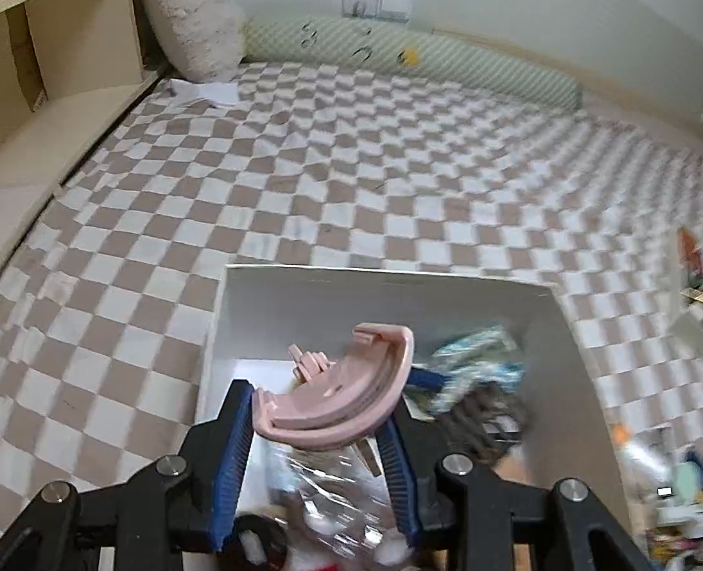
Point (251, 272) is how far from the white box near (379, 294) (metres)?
about 0.093 metres
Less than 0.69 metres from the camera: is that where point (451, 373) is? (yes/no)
yes
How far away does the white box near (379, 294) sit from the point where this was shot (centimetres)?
about 28.8 centimetres
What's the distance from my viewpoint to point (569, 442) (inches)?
about 9.9 inches
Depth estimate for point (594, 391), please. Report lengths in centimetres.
about 23.8 centimetres
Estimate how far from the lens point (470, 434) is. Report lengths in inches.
about 10.8 inches
